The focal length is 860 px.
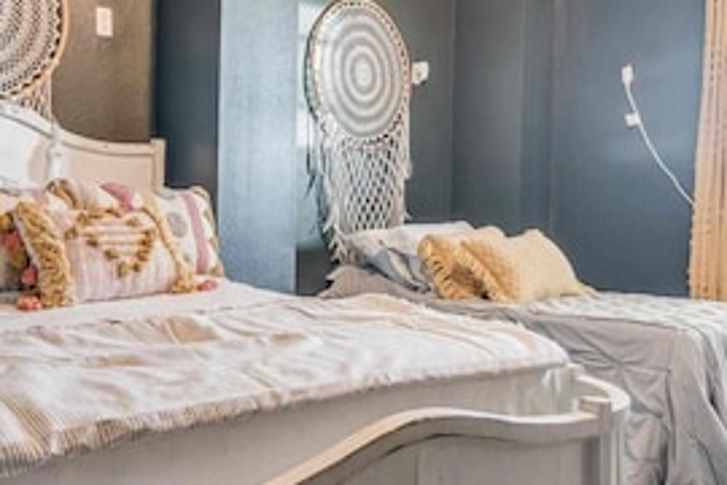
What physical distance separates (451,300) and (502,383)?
1620mm

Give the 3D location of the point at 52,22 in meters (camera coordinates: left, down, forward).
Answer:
(1.10, -0.78, 2.91)

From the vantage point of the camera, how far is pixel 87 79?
3.11 meters

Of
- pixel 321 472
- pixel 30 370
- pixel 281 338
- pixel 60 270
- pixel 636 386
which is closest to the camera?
pixel 321 472

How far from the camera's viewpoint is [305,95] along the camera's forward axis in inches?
154

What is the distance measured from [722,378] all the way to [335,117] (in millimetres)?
1982

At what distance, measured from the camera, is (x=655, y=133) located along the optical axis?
430cm

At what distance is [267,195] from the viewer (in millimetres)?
3298

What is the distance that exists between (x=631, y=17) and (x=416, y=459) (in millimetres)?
3659

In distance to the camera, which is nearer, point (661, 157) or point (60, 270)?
point (60, 270)

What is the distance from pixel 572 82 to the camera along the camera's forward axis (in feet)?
15.2

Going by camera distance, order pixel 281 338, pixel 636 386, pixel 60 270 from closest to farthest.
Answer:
pixel 281 338 → pixel 60 270 → pixel 636 386

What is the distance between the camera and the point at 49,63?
2.91 metres

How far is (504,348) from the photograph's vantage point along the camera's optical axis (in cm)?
178

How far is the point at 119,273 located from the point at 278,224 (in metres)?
1.12

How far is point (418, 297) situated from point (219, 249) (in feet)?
2.76

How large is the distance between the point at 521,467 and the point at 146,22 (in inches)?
98.8

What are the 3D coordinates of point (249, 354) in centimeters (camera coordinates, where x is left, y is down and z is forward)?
(21, 20, 156)

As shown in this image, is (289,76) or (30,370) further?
(289,76)

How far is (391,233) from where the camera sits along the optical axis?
12.2 ft

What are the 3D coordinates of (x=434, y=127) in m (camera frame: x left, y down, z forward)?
(-0.37, -0.62, 4.64)

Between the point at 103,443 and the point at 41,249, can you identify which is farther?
the point at 41,249

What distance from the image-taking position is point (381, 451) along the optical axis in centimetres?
116
